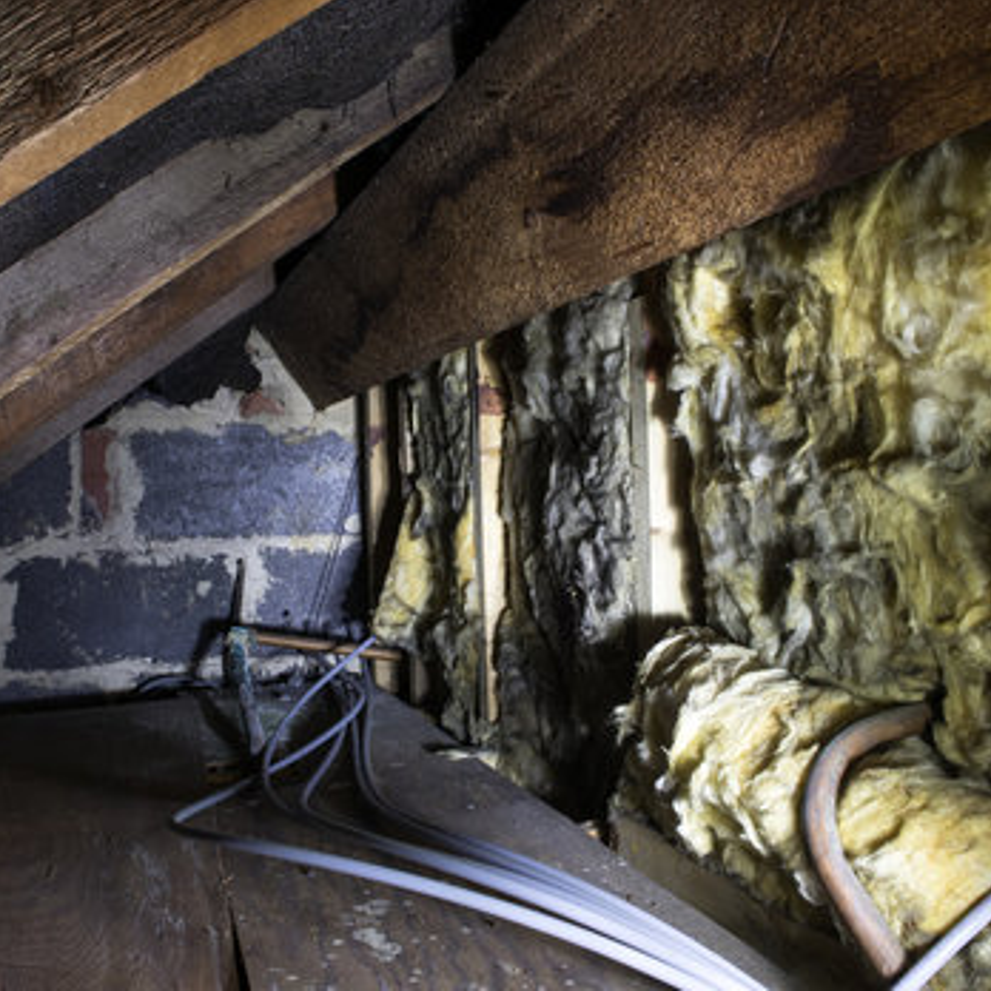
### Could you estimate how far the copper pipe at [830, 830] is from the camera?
32.8in

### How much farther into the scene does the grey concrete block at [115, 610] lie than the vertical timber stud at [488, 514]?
15.1in

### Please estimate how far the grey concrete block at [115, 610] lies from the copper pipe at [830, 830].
54.5in

